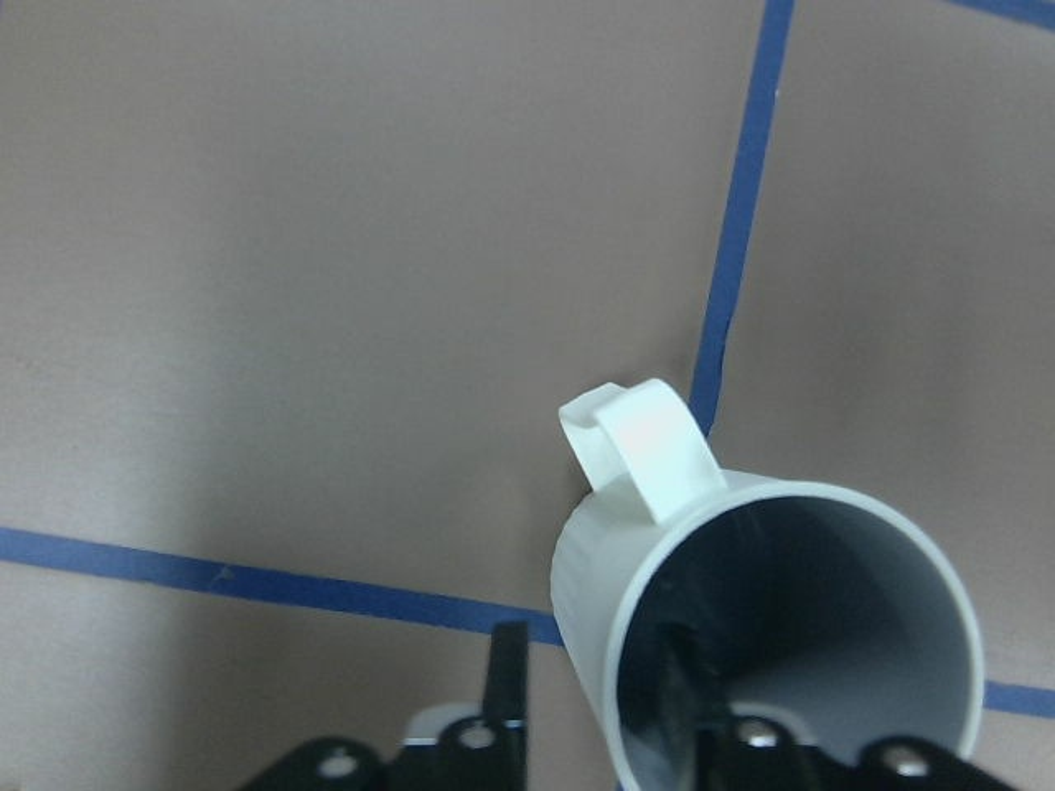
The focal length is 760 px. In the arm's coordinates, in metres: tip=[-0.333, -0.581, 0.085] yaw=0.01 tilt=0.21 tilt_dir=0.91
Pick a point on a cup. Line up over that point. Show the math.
Cup: pixel (829, 617)
Going straight down, the gripper lands at: (591, 672)
Gap right in the picture ≈ 0.074 m
Gap up in the picture ≈ -0.001 m
Picture right, in the arm's axes = (cos(yaw), sin(yaw)) = (cos(0.01), sin(0.01)) = (1.000, 0.010)
Picture up, in the arm's axes = (-sin(yaw), cos(yaw)) = (-0.010, 1.000)
Move = gap right · picture right + gap up · picture up = 0.074 · (1.000, 0.010) + (-0.001) · (-0.010, 1.000) = (0.074, 0.000) m
Goal = tip + move = (-0.333, -0.581) + (0.074, 0.000) = (-0.259, -0.581) m
Length of the move = √(0.074² + 0.000²) = 0.074 m
Already lined up (within 0.02 m)? 0.074 ≥ 0.02, so no
